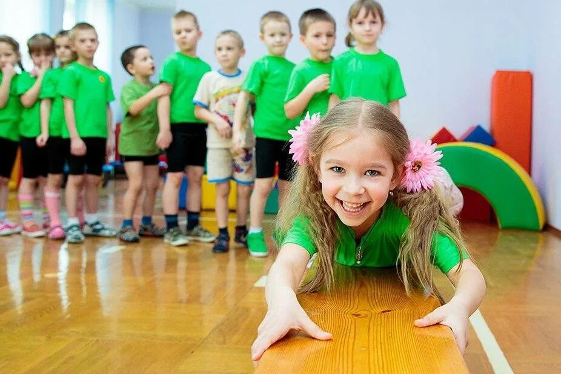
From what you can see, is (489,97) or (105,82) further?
(489,97)

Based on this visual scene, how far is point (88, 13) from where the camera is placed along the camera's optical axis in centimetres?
963

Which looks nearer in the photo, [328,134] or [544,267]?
[328,134]

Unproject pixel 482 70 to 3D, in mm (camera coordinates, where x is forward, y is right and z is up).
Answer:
(5219, 1725, 996)

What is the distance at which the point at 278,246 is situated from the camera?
4.97 feet

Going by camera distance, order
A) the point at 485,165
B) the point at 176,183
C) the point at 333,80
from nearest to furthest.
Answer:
the point at 333,80 → the point at 176,183 → the point at 485,165

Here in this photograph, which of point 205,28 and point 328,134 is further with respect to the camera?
point 205,28

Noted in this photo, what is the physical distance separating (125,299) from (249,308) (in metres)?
0.48

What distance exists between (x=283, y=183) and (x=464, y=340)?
7.41 ft

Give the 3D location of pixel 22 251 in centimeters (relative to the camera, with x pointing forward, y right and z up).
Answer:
(319, -135, -34)

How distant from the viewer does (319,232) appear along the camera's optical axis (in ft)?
4.27

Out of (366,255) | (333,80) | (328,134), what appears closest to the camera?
(328,134)

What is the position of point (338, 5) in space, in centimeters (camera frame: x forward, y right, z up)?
(533, 51, 159)

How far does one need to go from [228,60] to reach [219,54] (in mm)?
56

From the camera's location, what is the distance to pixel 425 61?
5.28 m

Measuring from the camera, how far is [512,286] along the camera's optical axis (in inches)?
96.1

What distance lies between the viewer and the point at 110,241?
356cm

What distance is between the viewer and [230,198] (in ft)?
16.8

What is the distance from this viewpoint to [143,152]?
3736 mm

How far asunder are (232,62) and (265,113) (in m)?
0.42

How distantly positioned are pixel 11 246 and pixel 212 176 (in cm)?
115

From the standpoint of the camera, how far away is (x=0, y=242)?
3.47m

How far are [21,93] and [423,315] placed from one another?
3.43m
